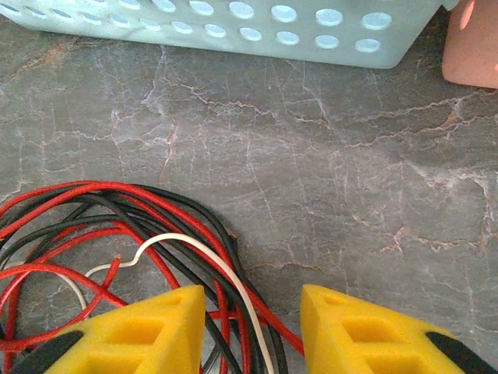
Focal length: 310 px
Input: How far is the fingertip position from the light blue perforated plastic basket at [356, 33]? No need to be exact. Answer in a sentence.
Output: The gap between the jaw tips and the light blue perforated plastic basket at [356, 33] is about 0.09m.
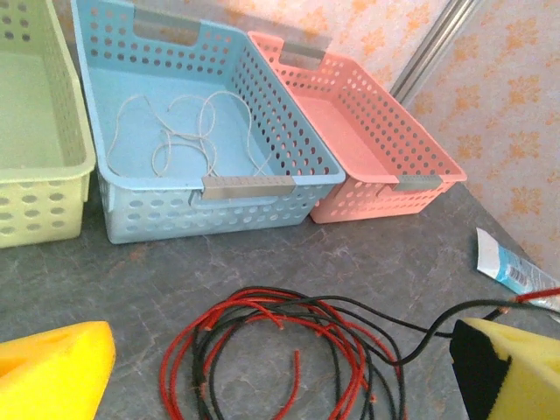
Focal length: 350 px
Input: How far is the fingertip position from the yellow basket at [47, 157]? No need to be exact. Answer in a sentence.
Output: The gap between the jaw tips and the yellow basket at [47, 157] is about 0.31m.
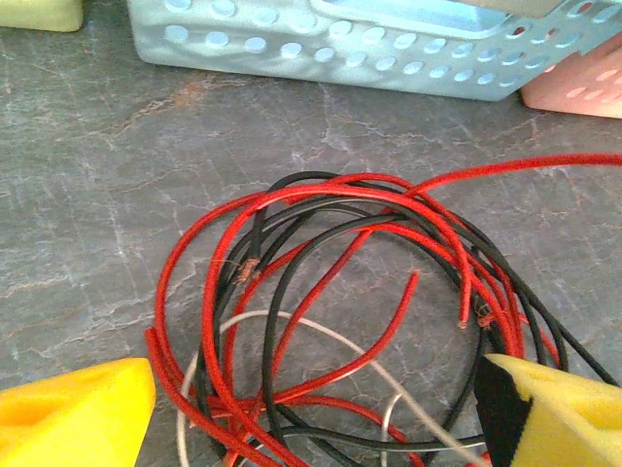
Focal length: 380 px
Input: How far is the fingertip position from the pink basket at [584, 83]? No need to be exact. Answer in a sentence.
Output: The gap between the jaw tips and the pink basket at [584, 83] is about 0.21m.
